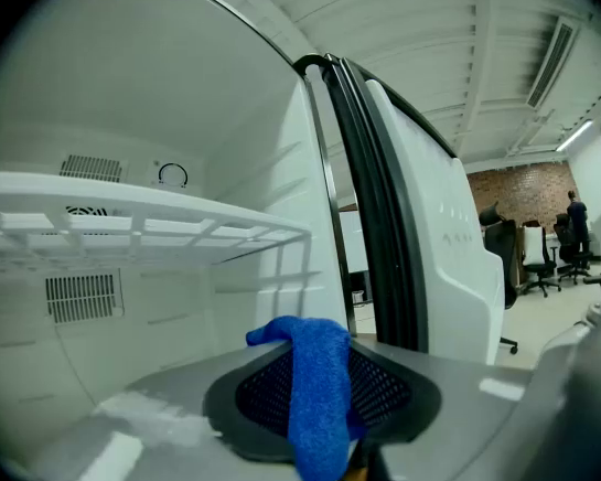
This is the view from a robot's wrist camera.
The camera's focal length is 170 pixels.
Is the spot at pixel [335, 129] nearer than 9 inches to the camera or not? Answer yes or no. Yes.
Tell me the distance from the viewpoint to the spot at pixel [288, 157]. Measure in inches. 6 inches.
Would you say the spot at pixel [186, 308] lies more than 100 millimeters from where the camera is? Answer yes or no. Yes.
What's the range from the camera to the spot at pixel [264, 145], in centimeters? 18 centimeters.
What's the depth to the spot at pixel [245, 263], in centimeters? 18 centimeters.
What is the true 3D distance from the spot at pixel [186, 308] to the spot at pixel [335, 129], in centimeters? 29 centimeters.
